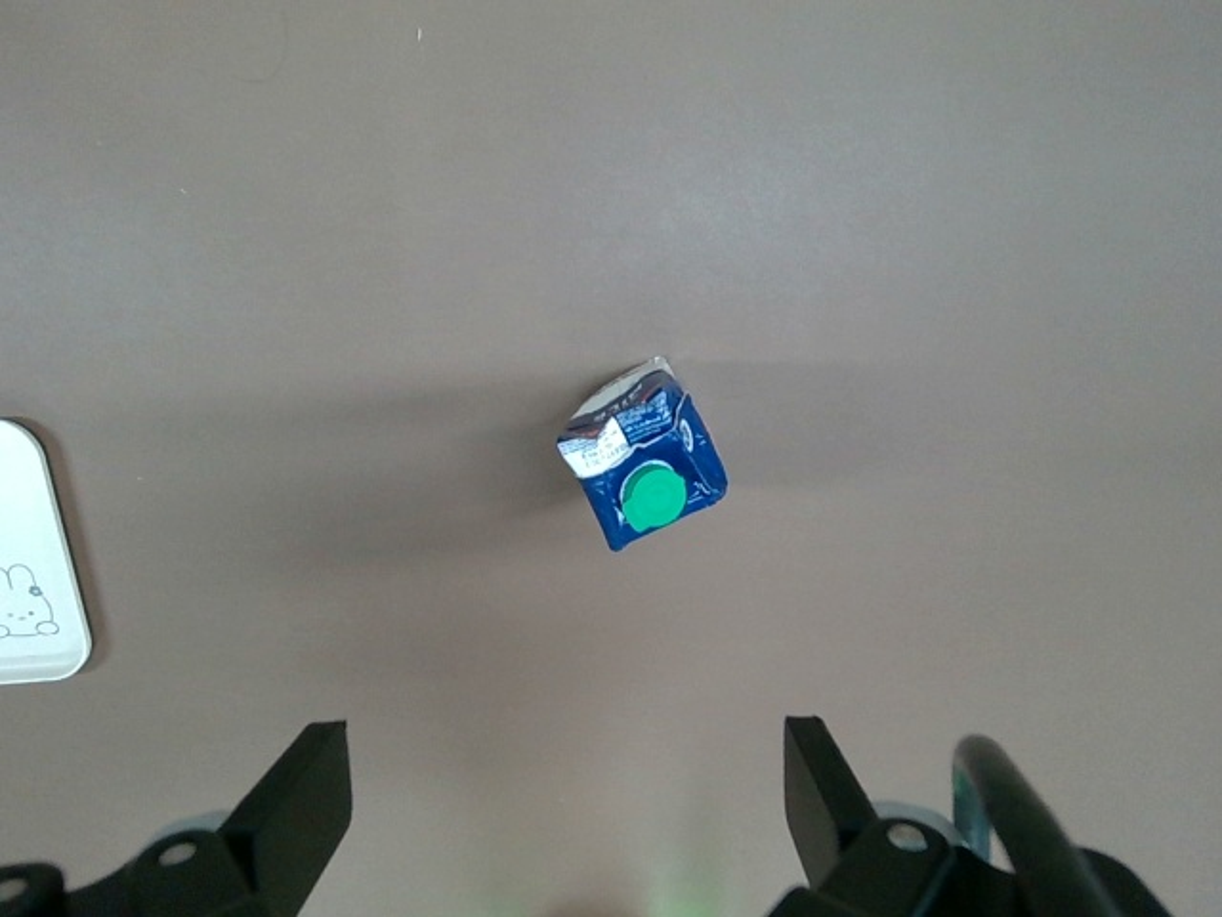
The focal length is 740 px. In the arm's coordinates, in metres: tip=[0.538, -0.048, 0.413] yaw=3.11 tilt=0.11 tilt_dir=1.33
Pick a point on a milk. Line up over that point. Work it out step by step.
Milk: pixel (648, 480)
Going straight down, the gripper lands at: (599, 488)
Offset right in the image ~ 0.024 m
Offset up in the image ~ 0.005 m
Image right, in the arm's axes = (cos(yaw), sin(yaw)) = (cos(3.11), sin(3.11)) = (-1.000, 0.032)
Image up, in the arm's axes = (-sin(yaw), cos(yaw)) = (-0.032, -1.000)
Move = offset right * image right + offset up * image up = 0.024 * (-1.000, 0.032) + 0.005 * (-0.032, -1.000) = (-0.024, -0.004) m
New position = tip + move = (0.538, -0.048) + (-0.024, -0.004) = (0.514, -0.052) m
Distance to move = sqrt((-0.024)**2 + (-0.004)**2) = 0.024 m
Lined up already (within 0.02 m)? 0.024 >= 0.02, so no
